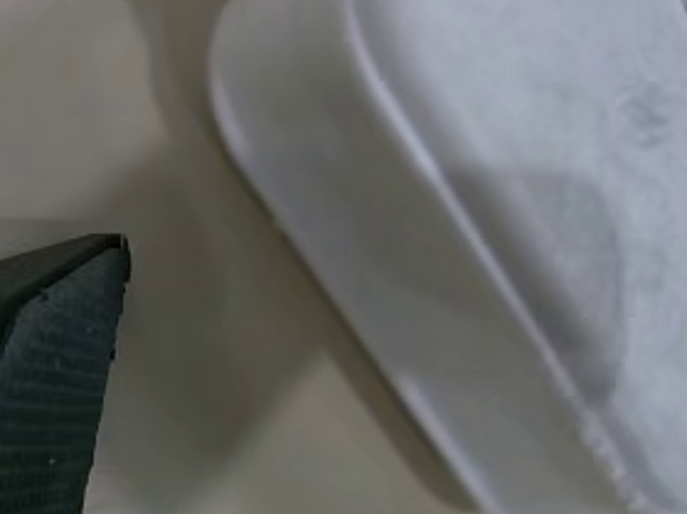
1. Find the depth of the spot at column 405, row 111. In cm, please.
9.6 centimetres
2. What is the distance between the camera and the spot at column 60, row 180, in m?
0.099 metres
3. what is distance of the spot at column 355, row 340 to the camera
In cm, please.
12.1 centimetres
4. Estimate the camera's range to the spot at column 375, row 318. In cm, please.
11.4 centimetres
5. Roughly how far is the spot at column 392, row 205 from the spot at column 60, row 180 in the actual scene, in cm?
3.4 centimetres
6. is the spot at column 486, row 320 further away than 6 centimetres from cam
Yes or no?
Yes
